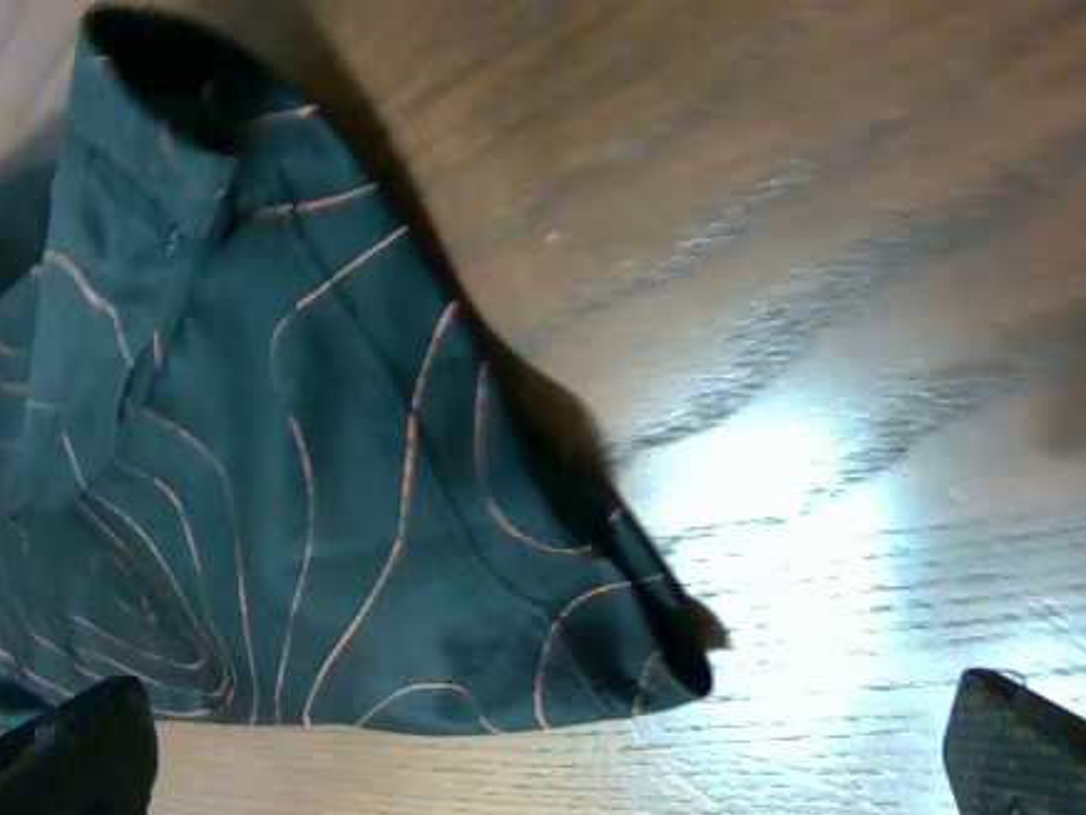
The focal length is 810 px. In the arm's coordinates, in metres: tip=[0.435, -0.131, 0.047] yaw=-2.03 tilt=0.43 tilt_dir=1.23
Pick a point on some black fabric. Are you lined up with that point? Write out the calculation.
Black fabric: pixel (150, 455)
Going straight down, the gripper lands at: (683, 505)
Error right in the picture ~ -0.112 m
Error up in the picture ~ -0.008 m, ignoring height (the point only appears above the landing spot because of the viewpoint)
Picture right, in the arm's axes = (cos(yaw), sin(yaw)) = (cos(-2.03), sin(-2.03)) = (-0.443, -0.896)
Picture up, in the arm's axes = (-sin(yaw), cos(yaw)) = (0.896, -0.443)
Move = error right * picture right + error up * picture up = -0.112 * (-0.443, -0.896) + (-0.008) * (0.896, -0.443) = (0.042, 0.104) m
New position = tip + move = (0.435, -0.131) + (0.042, 0.104) = (0.477, -0.027) m
Length of the move = sqrt(0.042**2 + 0.104**2) = 0.112 m
Lined up (within 0.02 m)? 0.112 >= 0.02, so no
